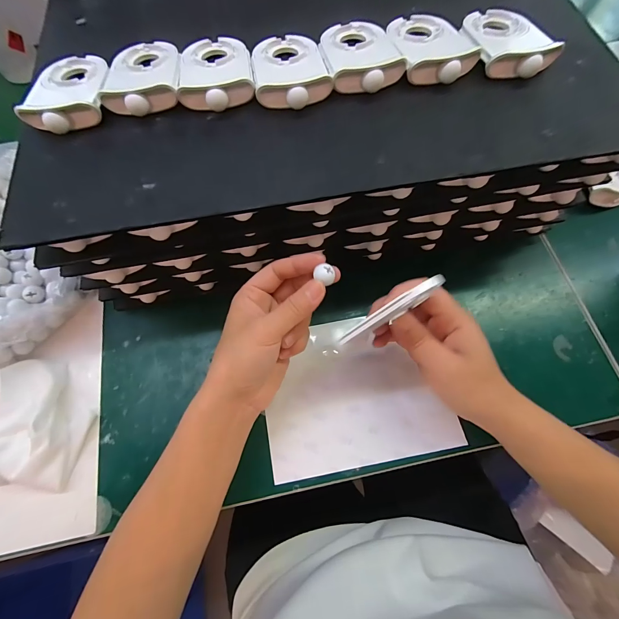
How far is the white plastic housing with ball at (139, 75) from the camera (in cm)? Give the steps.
Endpoints: (102, 87), (177, 87)
Real size ≈ 6.1 cm
Size in the image = 177 - 102 = 75 px
Focal length ≈ 320 px
Depth = focal length * real size / size in the image = 320 * 6.1 / 75 = 26.0 cm
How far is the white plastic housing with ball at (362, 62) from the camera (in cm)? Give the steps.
Endpoints: (324, 59), (405, 59)
Real size ≈ 6.5 cm
Size in the image = 405 - 324 = 81 px
Depth = focal length * real size / size in the image = 320 * 6.5 / 81 = 25.7 cm
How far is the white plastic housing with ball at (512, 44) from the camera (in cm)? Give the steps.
Endpoints: (476, 42), (563, 42)
Real size ≈ 7.2 cm
Size in the image = 563 - 476 = 87 px
Depth = focal length * real size / size in the image = 320 * 7.2 / 87 = 26.5 cm
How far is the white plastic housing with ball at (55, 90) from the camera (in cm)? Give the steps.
Endpoints: (14, 109), (101, 110)
Real size ≈ 6.9 cm
Size in the image = sqrt((101 - 14)^2 + (110 - 109)^2) = 87 px
Depth = focal length * real size / size in the image = 320 * 6.9 / 87 = 25.4 cm
